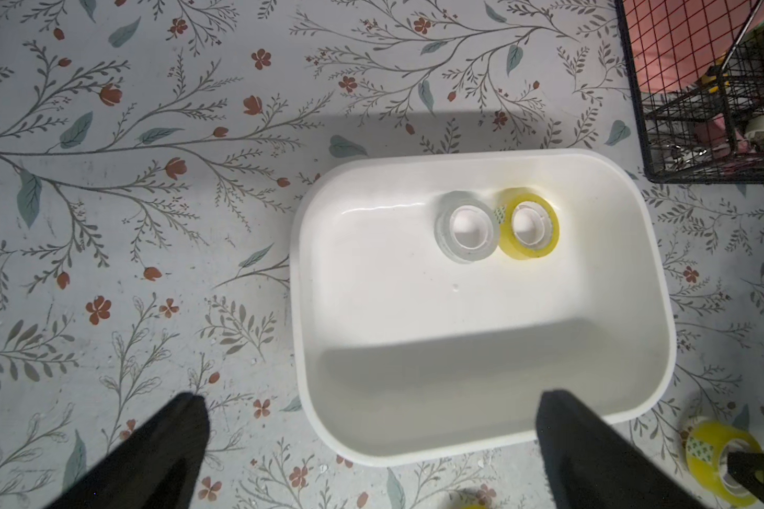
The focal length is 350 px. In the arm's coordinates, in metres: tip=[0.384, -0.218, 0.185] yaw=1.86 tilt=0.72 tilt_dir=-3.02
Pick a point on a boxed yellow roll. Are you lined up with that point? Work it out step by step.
Boxed yellow roll: pixel (529, 222)
Where the gripper would land if lowered straight down: (334, 342)
Offset right in the image ~ 0.158 m
Offset up in the image ~ 0.086 m
Image right, in the arm's axes = (cos(yaw), sin(yaw)) = (cos(1.86), sin(1.86)) = (-0.285, 0.958)
Image up, in the arm's axes = (-sin(yaw), cos(yaw)) = (-0.958, -0.285)
Move = offset right * image right + offset up * image up = 0.158 * (-0.285, 0.958) + 0.086 * (-0.958, -0.285) = (-0.127, 0.127) m
New position = tip + move = (0.384, -0.218) + (-0.127, 0.127) = (0.257, -0.091) m
Length of the move = sqrt((-0.127)**2 + 0.127**2) = 0.180 m
Lined up (within 0.02 m)? 0.180 >= 0.02, so no
